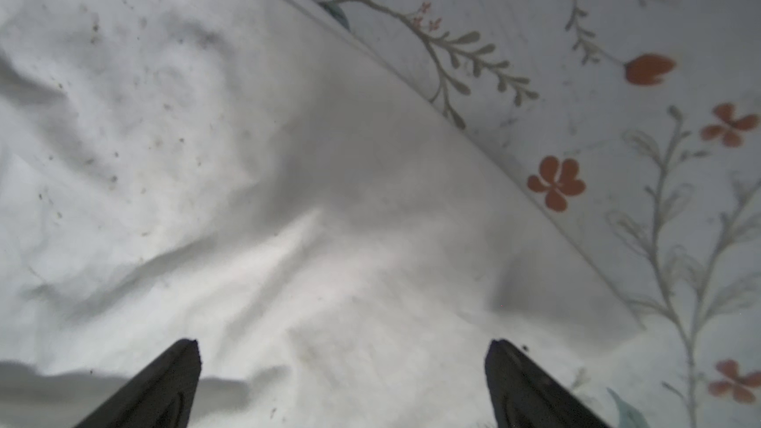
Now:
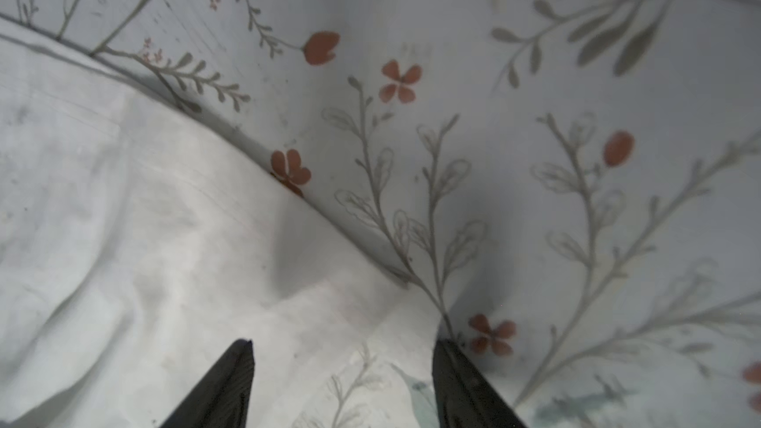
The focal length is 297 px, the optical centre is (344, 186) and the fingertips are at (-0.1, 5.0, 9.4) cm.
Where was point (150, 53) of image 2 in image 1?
[424, 18]
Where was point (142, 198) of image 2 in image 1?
[340, 178]
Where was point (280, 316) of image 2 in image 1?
[480, 330]
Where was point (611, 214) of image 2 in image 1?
out of view
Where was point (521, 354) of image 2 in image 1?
out of view
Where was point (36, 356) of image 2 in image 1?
[140, 300]
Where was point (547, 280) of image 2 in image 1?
out of view
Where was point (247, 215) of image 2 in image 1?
[478, 225]
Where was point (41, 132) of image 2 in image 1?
[229, 66]
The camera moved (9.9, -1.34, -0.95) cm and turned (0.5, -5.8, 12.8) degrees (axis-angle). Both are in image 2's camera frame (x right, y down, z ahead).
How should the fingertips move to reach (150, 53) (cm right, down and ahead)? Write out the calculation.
Same point in image 1: (424, 18)
Lens distortion: small
With the camera's turn undone = (424, 18) rotated by (-0.5, 5.8, -12.8) degrees = (416, 0)
Disparity in x = 416 − 150 = 266 px
Pixels from centre = 416 − 344 = 72 px
Depth = (focal length × move right − pixels from centre × move ahead) ÷ disparity = (297 × 9.9 − 72 × (-0.95)) ÷ 266 = (2940.3 − (-68.4)) ÷ 266 = 3008.7 ÷ 266 = 11.3 cm
Right of the camera ≈ -7.4 cm
Down from the camera ≈ -4.8 cm
From the fingertips = (right, down, depth) − fingertips = (-7.4, -4.8, 11.3) − (-0.1, 5.0, 9.4) = (-7.3, -9.8, 1.9) cm
Between the fingers? no
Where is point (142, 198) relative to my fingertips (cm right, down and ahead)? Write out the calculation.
Same point in image 1: (340, 178)
Lens distortion: small
With the camera's turn undone = (340, 178) rotated by (-0.5, 5.8, -12.8) degrees = (368, 178)
Disparity in x = 368 − 142 = 226 px
Pixels from centre = 368 − 344 = 24 px
Depth = (focal length × move right − pixels from centre × move ahead) ÷ disparity = (297 × 9.9 − 24 × (-0.95)) ÷ 226 = (2940.3 − (-22.8)) ÷ 226 = 2963.1 ÷ 226 = 13.1 cm
Right of the camera = (x − centre x) × depth ÷ focal length = (142 − 344) × 13.1 ÷ 297 = -8.9 cm
Down from the camera = (y − centre y) × depth ÷ focal length = (198 − 186) × 13.1 ÷ 297 = 0.5 cm
From the fingertips = (right, down, depth) − fingertips = (-8.9, 0.5, 13.1) − (-0.1, 5.0, 9.4) = (-8.8, -4.5, 3.7) cm
Between the fingers? no
